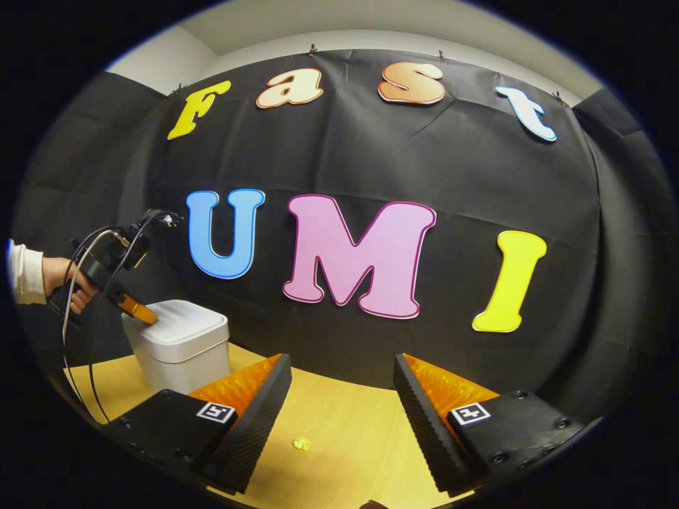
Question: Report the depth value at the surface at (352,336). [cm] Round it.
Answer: Depth: 56 cm.

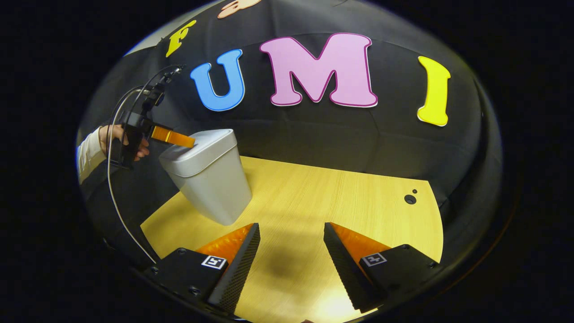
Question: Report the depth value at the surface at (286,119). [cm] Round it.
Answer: Depth: 50 cm.

